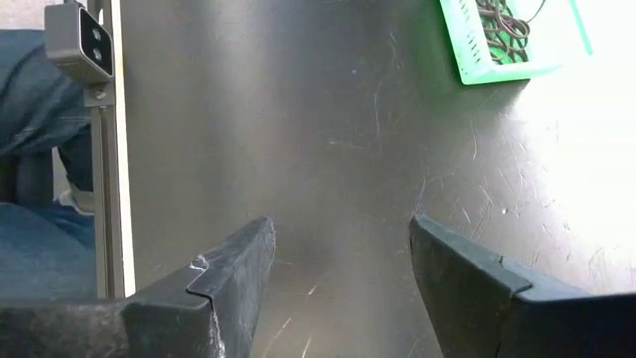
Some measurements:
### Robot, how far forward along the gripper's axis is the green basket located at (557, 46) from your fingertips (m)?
0.246

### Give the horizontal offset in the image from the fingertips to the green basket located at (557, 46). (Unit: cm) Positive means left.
-22.6

